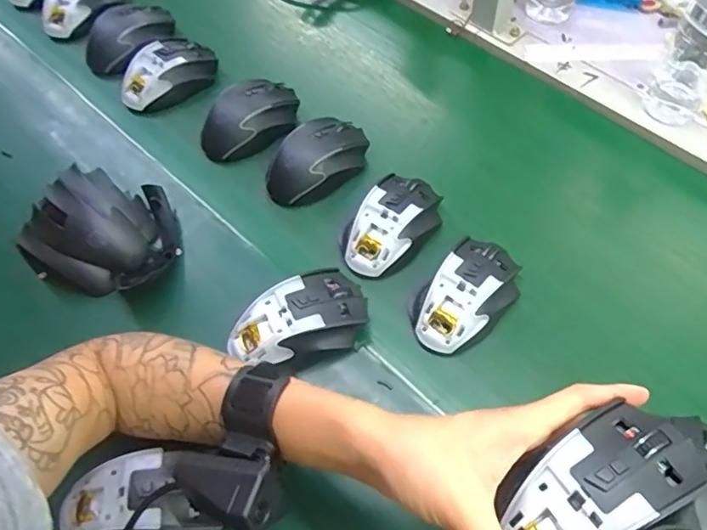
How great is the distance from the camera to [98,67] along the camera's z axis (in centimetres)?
66.6

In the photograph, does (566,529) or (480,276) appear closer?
(566,529)

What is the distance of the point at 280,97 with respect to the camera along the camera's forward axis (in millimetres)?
606

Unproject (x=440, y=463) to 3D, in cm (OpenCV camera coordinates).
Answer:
(4.3, 9.7, 26.6)

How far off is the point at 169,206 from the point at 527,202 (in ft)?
1.32

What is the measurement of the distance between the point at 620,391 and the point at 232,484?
0.22 meters

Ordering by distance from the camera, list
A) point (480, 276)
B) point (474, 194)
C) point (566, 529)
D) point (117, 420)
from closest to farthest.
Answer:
1. point (566, 529)
2. point (117, 420)
3. point (480, 276)
4. point (474, 194)

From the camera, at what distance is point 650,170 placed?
0.69 meters

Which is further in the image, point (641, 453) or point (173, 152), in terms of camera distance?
point (173, 152)

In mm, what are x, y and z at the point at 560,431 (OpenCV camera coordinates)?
(108, 87, 280)

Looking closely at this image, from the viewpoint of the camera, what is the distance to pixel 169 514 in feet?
1.24

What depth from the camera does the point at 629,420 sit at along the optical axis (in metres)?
0.29

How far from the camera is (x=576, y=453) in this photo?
271 millimetres

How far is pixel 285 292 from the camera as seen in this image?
45.6 cm

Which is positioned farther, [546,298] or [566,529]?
[546,298]

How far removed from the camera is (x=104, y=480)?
1.281ft

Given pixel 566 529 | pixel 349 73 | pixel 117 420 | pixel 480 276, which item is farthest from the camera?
pixel 349 73

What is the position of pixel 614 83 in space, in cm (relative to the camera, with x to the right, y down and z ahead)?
(30.9, -21.4, 63.0)

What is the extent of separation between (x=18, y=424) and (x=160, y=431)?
0.10m

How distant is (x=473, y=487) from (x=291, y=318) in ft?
0.72

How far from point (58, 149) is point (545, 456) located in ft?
1.84

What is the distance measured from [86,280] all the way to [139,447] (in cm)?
18.5

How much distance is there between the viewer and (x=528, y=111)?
0.76 metres
